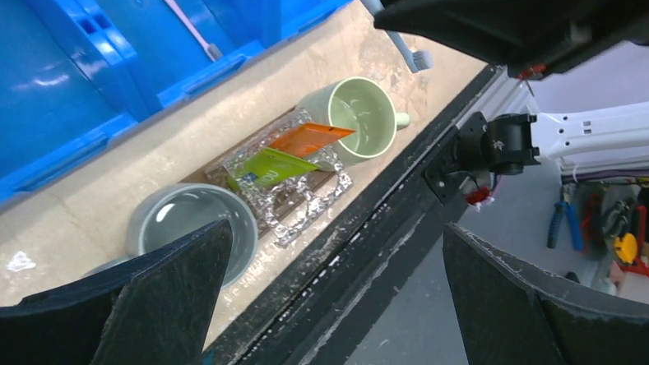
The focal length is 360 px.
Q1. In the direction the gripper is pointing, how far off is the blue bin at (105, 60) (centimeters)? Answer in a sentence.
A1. Depth-wise, along the approach, the blue bin at (105, 60) lies in front of the fingers by 15.5 centimeters.

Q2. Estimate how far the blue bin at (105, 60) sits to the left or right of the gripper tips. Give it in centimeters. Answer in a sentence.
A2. The TCP must translate sideways to align with the blue bin at (105, 60), by 17.8 centimeters left.

